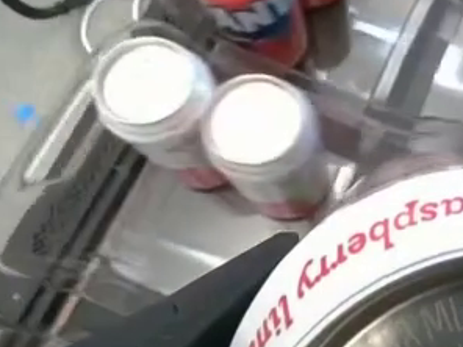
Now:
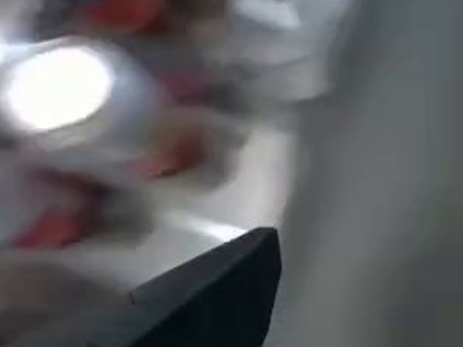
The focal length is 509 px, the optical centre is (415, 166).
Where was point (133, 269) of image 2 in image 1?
hidden
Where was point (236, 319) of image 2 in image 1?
on the gripper
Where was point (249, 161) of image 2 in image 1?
hidden
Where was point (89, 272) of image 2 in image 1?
hidden
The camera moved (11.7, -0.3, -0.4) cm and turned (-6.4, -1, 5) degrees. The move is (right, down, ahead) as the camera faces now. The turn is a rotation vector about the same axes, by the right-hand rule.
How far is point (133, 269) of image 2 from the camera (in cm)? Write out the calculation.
Match in image 1: hidden, so can't triangulate
Depth by eye ~ 39.0 cm
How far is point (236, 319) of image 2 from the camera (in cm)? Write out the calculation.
Match in image 1: it moves with the camera, so can't triangulate
Depth by eye ~ 9.1 cm
